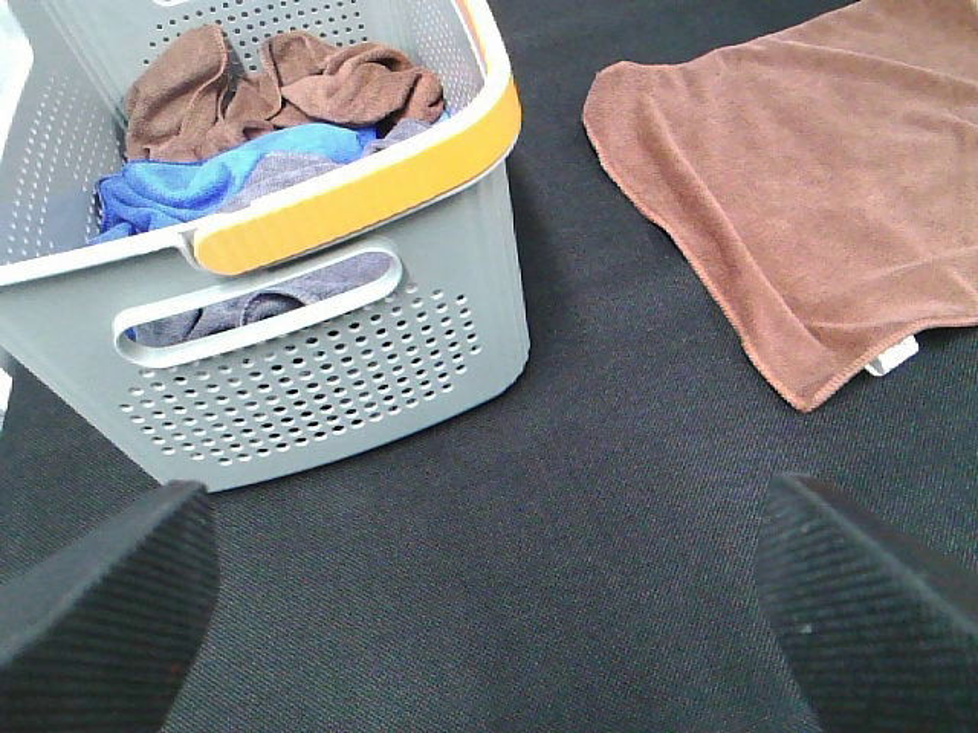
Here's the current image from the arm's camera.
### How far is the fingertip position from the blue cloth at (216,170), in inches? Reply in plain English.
Around 16.8 inches to the blue cloth at (216,170).

